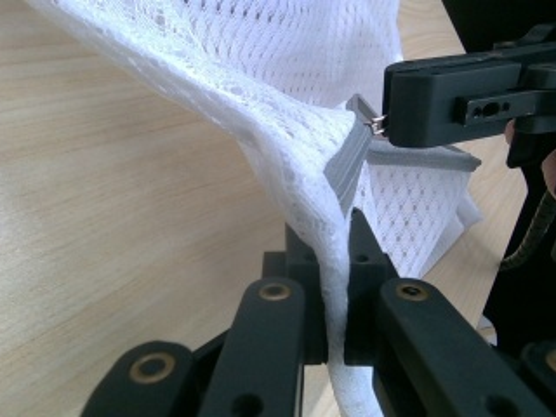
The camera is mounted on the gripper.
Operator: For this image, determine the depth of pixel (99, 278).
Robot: That's 11.4 centimetres.
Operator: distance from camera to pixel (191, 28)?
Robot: Its depth is about 14.7 centimetres.
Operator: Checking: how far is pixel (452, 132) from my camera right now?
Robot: 11.9 centimetres, roughly.
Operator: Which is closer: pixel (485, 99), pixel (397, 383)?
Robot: Pixel (397, 383), I think.
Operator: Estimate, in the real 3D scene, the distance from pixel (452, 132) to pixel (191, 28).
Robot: Looks like 10.4 centimetres.
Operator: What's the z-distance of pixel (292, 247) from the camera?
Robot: Close to 8.6 centimetres.
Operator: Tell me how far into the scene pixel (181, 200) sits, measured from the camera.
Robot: That's 14.0 centimetres.
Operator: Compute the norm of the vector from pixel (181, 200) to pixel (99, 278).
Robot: About 4.0 centimetres.
